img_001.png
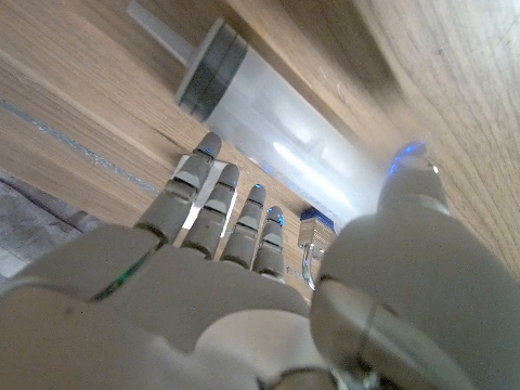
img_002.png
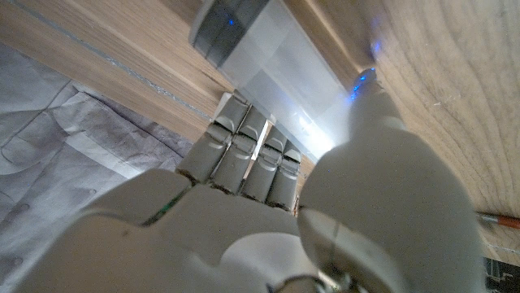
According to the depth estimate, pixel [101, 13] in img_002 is 6.8 inches from the camera.
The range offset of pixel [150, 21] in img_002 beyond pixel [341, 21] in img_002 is 2.2 inches.
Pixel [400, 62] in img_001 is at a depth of 5.2 inches.
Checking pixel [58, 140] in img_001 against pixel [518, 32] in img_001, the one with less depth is pixel [518, 32] in img_001.
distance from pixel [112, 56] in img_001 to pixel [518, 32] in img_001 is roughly 9.0 inches
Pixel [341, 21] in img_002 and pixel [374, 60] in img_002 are 1.3 inches apart.
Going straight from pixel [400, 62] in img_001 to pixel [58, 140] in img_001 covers 13.8 inches.
